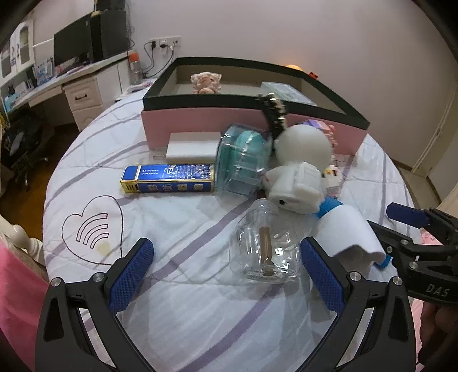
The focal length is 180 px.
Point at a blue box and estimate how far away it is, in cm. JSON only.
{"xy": [155, 177], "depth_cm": 13.1}
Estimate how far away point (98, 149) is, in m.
0.163
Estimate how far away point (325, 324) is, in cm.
7.8
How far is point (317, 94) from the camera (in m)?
0.274
